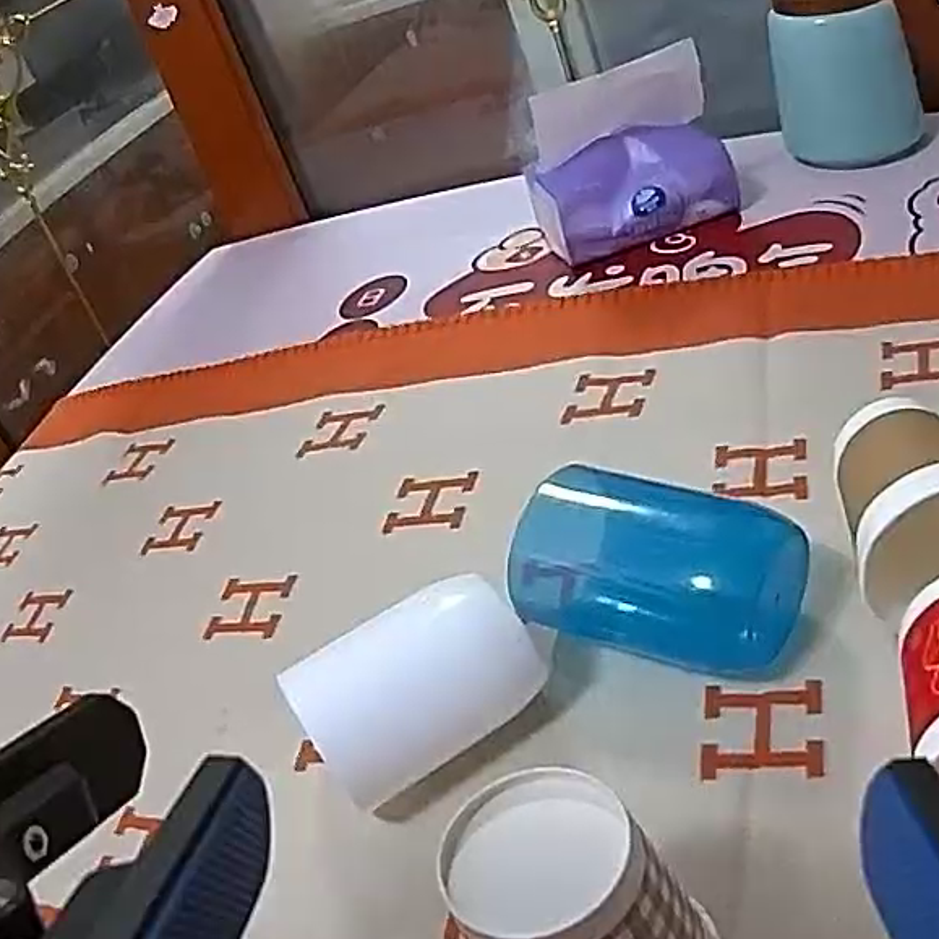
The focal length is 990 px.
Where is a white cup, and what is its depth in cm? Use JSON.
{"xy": [412, 690], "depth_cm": 35.3}
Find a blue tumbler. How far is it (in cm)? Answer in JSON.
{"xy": [657, 571], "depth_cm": 36.0}
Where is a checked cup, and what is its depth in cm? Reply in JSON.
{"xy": [579, 915], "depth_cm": 22.5}
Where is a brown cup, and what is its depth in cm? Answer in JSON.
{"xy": [934, 498], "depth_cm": 32.3}
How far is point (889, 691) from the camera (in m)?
0.347
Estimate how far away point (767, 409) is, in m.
0.496
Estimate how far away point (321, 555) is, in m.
0.507
